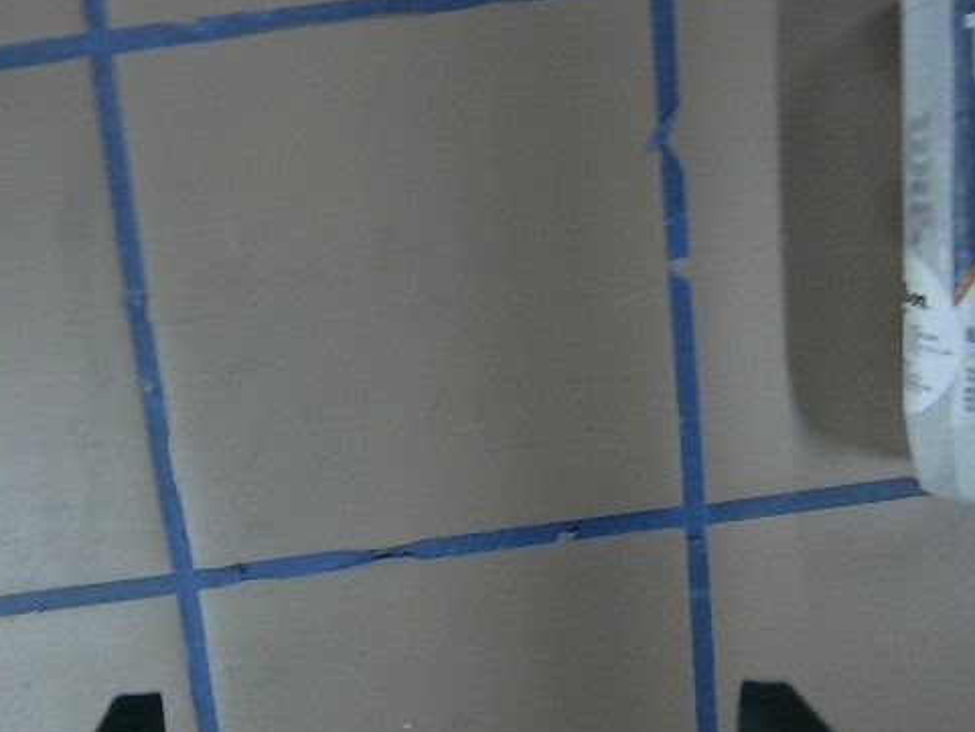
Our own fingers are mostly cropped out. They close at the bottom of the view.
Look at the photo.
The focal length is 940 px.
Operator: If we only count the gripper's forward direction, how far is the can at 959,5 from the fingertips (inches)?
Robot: Approx. 7.9 in.
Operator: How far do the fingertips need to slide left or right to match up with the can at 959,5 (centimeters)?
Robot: Around 20.3 cm right.
